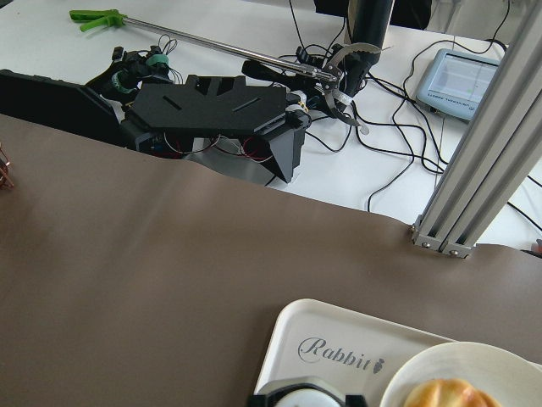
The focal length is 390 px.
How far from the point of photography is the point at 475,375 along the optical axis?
38.4cm

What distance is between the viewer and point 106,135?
67.0cm

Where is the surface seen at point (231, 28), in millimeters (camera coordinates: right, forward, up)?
(-104, 1005, 446)

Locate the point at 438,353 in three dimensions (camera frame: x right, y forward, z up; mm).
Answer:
(163, 384, -148)

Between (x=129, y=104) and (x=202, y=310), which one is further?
(x=129, y=104)

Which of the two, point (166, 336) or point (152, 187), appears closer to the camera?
point (166, 336)

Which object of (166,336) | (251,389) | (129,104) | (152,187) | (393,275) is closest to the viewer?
(251,389)

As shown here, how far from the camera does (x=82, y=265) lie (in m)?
0.475

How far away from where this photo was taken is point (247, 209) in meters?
0.524

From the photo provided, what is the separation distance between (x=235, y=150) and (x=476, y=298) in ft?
1.504

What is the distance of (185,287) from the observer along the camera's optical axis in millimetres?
457

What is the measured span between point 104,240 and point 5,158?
0.733 ft

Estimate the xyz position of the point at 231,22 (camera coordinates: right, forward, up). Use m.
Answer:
(-0.106, 1.022, 0.469)

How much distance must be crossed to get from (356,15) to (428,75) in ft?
0.659

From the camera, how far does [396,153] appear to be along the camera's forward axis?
0.735m

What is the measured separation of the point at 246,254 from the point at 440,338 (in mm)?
234

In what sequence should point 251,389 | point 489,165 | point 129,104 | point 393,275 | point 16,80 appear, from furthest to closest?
point 129,104, point 16,80, point 393,275, point 251,389, point 489,165

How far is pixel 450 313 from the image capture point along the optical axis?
0.433 m

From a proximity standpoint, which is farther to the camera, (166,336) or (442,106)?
(442,106)

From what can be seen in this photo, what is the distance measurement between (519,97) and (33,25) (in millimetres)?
1153

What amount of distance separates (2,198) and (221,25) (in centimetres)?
70.0

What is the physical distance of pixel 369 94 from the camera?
33.17 inches

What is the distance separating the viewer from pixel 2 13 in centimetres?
106.1
